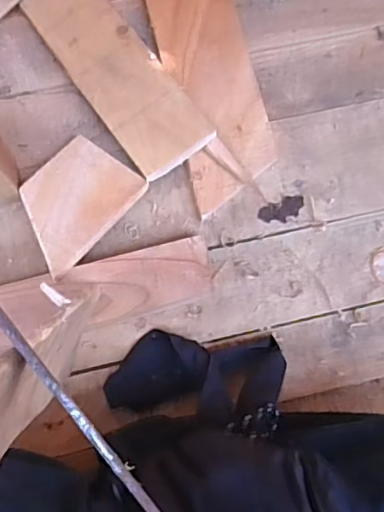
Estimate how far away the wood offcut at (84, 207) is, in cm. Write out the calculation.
Edge pixels: (144, 177), (50, 274)
True span ≈ 13.6 cm
Span in pixels = sqrt((144 - 50)^2 + (274 - 177)^2) = 135 px
Focal length ≈ 570 px
Distance = focal length * true span / span in pixels = 570 * 13.6 / 135 = 57.4 cm
